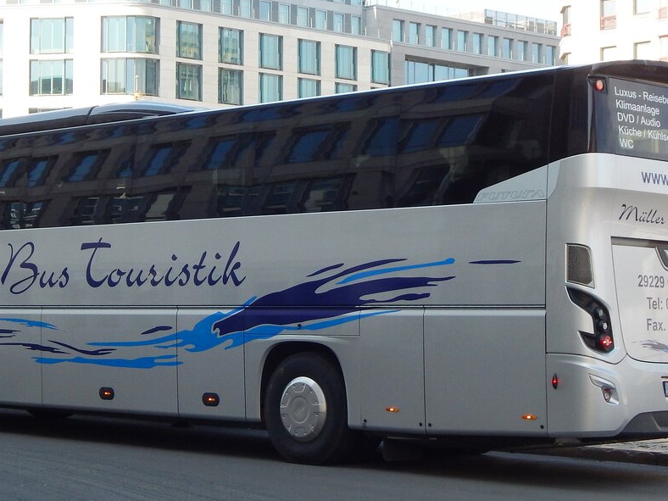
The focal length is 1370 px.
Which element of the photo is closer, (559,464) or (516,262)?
(516,262)

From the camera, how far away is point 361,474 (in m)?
12.1

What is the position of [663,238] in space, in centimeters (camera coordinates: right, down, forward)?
(273, -10, 1150)

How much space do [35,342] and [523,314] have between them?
6552 millimetres

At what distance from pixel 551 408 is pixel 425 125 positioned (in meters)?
2.74

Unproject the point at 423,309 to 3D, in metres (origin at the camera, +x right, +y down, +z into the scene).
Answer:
(0.78, 0.52, 12.00)

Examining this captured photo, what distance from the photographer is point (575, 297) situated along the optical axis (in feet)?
36.1

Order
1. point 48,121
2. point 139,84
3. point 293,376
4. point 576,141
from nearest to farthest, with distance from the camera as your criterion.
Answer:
point 576,141, point 293,376, point 48,121, point 139,84

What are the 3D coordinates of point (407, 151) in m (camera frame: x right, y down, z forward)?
(0.65, -0.88, 12.16)

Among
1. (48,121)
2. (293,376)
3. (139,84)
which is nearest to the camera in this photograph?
(293,376)

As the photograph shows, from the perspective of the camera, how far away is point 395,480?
38.4 ft

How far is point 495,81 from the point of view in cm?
1163

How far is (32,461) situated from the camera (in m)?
12.7

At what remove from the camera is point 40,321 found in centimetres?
1549

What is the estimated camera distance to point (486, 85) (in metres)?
11.7

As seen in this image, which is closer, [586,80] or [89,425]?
[586,80]

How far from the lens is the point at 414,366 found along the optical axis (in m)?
12.0

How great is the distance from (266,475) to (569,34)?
66.9m

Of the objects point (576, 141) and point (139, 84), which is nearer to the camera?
point (576, 141)

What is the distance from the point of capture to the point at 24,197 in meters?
15.8

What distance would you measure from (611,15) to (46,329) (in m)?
62.4

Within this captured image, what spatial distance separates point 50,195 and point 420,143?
17.3 ft

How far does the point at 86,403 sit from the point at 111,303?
1.17m
